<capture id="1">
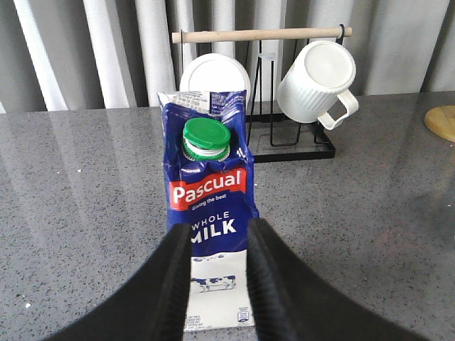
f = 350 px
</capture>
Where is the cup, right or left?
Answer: right
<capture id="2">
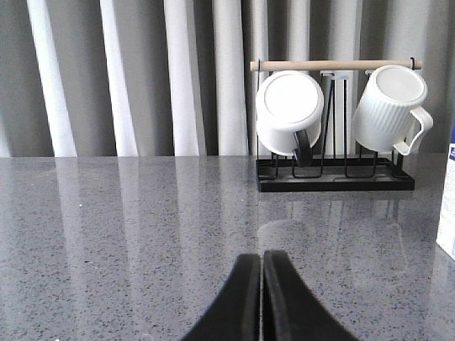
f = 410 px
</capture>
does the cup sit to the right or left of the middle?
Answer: right
